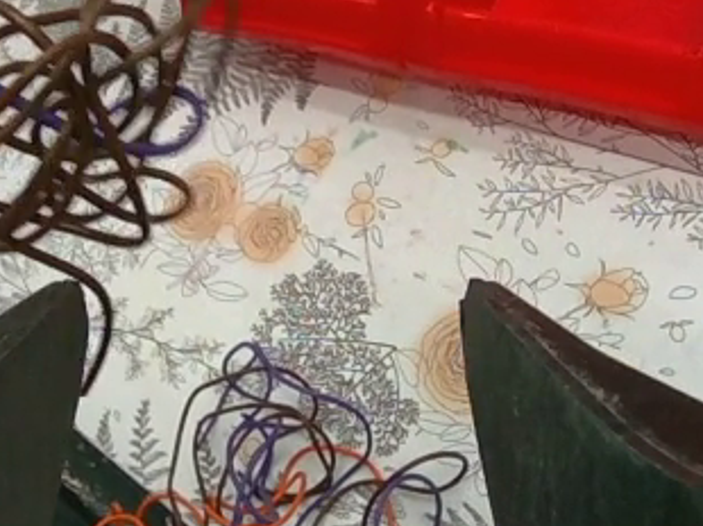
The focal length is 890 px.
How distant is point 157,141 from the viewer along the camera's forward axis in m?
0.43

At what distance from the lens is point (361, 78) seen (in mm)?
391

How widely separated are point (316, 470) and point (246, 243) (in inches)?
4.04

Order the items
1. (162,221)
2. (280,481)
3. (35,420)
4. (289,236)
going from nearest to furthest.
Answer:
(35,420), (280,481), (289,236), (162,221)

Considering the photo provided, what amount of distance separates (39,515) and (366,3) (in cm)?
26.6

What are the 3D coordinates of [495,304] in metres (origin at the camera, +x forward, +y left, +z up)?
(0.131, -0.020, -0.006)

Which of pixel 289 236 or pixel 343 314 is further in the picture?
pixel 289 236

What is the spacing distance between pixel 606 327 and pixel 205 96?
0.715 feet

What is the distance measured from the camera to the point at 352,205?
370mm

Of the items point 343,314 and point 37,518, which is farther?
point 343,314

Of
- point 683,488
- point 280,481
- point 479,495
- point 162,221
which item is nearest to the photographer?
point 683,488

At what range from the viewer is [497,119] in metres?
0.36

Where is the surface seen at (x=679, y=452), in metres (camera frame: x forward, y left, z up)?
(0.081, -0.028, -0.016)

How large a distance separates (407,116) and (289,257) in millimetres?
77

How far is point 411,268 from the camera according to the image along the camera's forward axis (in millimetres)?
349

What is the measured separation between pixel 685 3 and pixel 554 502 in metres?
0.29

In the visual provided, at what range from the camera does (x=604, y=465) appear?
88 mm

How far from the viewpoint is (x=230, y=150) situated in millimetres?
405

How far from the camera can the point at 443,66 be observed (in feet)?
1.11

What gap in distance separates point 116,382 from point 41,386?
27.2 centimetres

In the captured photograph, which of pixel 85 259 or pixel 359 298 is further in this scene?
pixel 85 259

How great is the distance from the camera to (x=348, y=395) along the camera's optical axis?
34.1 cm

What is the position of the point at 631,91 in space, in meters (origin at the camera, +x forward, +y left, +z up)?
(0.302, -0.093, 0.058)
